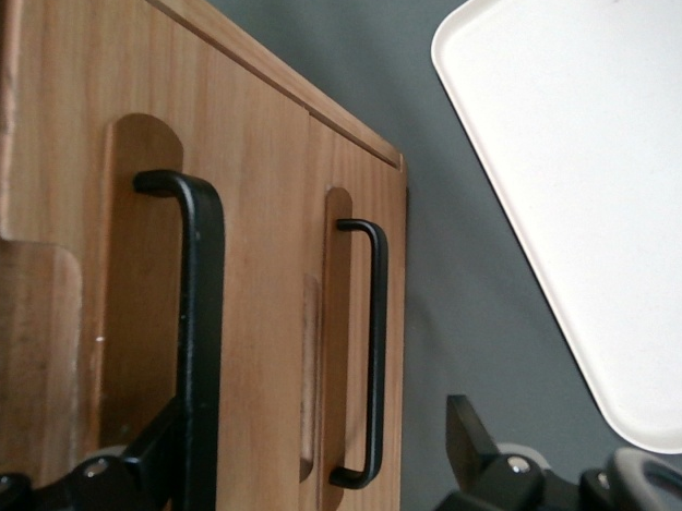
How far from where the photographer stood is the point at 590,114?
0.33 m

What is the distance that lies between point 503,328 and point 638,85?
0.21 meters

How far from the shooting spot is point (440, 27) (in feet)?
1.28

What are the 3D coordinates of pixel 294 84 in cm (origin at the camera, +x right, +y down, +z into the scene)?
(-2.5, -9.3, 22.8)

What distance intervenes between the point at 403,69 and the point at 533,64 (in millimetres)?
118

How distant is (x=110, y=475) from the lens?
0.309ft

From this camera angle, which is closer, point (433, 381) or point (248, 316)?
point (248, 316)

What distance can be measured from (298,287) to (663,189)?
0.910 ft

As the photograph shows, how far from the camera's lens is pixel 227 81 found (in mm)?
182

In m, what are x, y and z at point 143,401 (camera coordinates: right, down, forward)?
(-0.066, 0.049, 0.141)

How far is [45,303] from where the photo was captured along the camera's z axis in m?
0.12

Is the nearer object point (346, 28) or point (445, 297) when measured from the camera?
point (445, 297)

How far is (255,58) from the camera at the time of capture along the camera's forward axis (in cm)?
20.1

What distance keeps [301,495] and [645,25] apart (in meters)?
0.41

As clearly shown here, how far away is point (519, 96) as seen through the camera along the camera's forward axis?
35.5cm

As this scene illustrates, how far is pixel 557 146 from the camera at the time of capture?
339 millimetres

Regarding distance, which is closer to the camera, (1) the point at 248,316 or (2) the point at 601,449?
(1) the point at 248,316

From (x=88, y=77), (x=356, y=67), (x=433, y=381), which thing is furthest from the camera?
(x=356, y=67)

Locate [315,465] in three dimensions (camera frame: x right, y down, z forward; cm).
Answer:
(-1.5, 12.4, 24.5)

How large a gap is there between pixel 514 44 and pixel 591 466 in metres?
0.35

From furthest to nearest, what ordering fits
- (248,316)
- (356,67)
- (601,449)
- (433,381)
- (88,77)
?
(356,67)
(433,381)
(601,449)
(248,316)
(88,77)

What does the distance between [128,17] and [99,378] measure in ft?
0.39

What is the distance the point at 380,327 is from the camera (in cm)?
25.5
